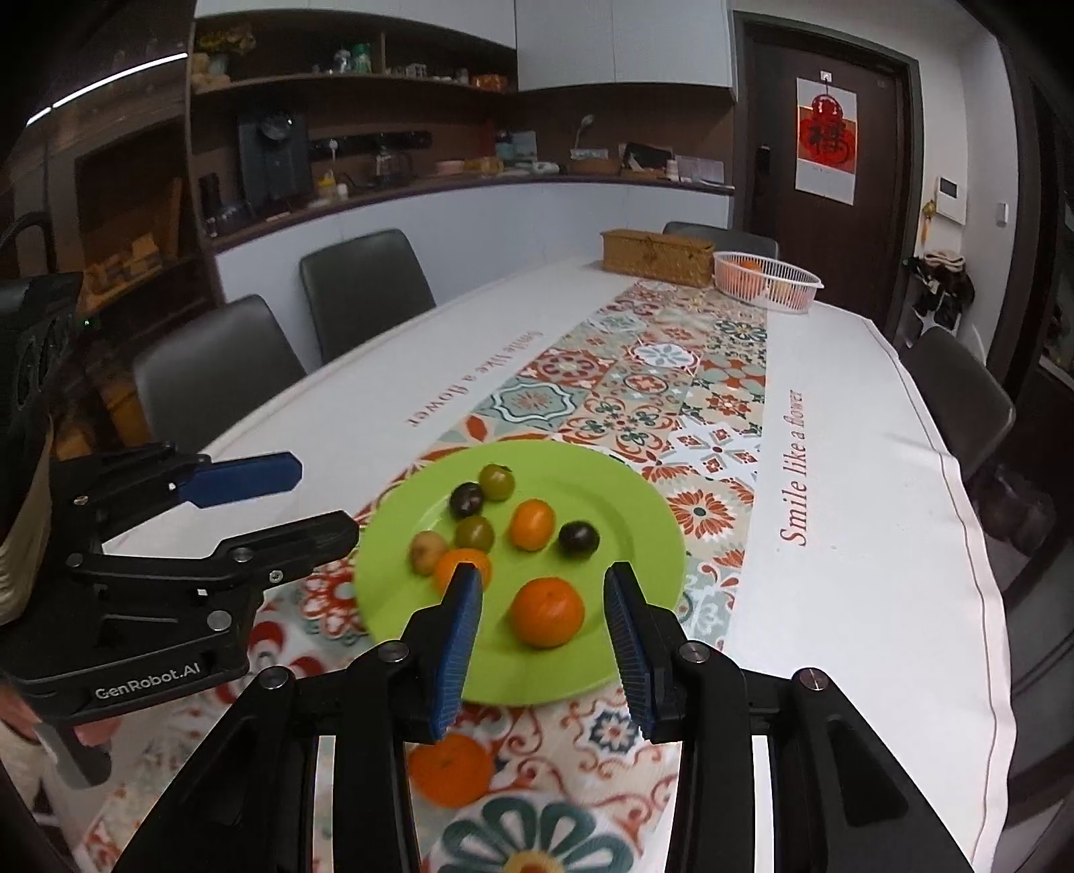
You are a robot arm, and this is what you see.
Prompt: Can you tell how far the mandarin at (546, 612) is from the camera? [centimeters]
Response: 21 centimeters from the camera.

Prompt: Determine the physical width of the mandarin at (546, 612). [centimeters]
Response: About 4 centimeters.

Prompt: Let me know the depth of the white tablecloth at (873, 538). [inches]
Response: 11 inches from the camera.

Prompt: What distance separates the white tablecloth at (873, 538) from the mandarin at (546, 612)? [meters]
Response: About 0.29 meters.

